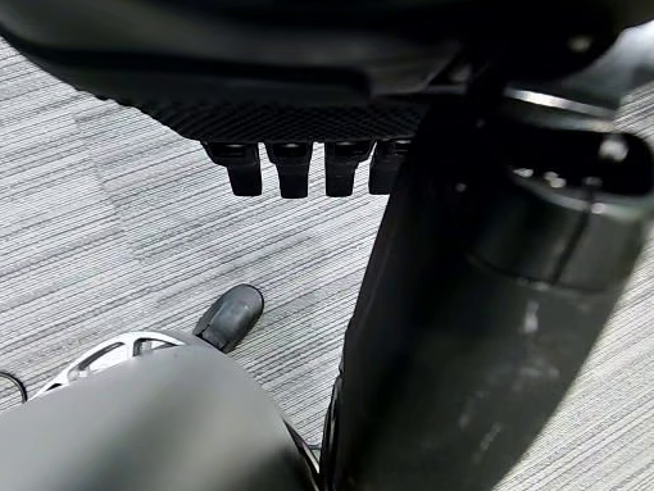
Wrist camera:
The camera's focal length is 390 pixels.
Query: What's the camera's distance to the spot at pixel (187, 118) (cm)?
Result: Maybe 7.4 cm.
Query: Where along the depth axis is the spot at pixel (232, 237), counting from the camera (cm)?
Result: 60.8 cm or so.
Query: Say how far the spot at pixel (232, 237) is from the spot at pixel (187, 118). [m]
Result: It comes to 0.547 m.
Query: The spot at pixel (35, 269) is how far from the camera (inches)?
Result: 22.1 in.
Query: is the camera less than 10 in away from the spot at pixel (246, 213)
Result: No.
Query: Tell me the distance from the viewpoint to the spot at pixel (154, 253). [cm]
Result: Around 58.8 cm.
